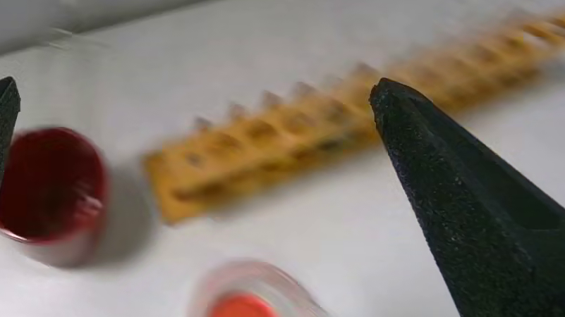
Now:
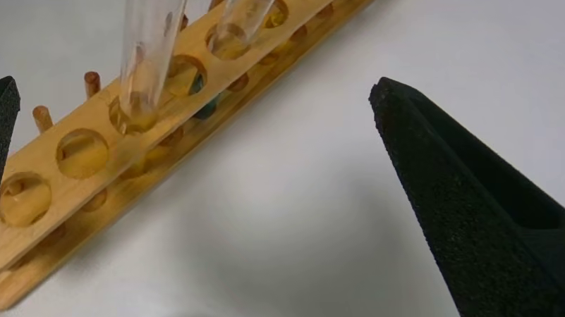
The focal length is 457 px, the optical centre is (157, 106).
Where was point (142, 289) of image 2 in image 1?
[254, 246]
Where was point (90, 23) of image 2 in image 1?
[258, 65]
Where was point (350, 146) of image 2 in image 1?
hidden
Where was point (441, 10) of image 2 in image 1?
[536, 132]
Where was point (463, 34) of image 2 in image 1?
[550, 155]
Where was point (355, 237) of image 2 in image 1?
[416, 267]
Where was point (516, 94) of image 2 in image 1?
out of view
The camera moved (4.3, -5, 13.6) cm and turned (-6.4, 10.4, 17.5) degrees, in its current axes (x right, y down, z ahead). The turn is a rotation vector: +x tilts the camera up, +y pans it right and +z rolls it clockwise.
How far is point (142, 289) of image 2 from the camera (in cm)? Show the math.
In image 1: (254, 246)
Lens distortion: small
Without the rotation = (254, 246) rotated by (6.4, -10.4, -17.5) degrees = (197, 168)
Disparity in y = 168 - 289 = -121 px
Pixels from centre = 168 - 106 = 62 px
Depth = (focal length * move down - pixels from centre * move ahead) / disparity = (457 * (-5) - 62 * 13.6) / (-121) = (-2285 - 843.2) / (-121) = -3128.2 / (-121) = 25.9 cm
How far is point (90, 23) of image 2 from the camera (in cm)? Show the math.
In image 1: (258, 65)
Lens distortion: small
Without the rotation = (258, 65) rotated by (6.4, -10.4, -17.5) degrees = (151, -1)
Disparity in x = 151 - 90 = 61 px
Pixels from centre = 151 - 157 = -6 px
Depth = (focal length * move right - pixels from centre * move ahead) / disparity = (457 * 4.3 - (-6) * 13.6) / 61 = (1965.1 - (-81.6)) / 61 = 2046.7 / 61 = 33.6 cm
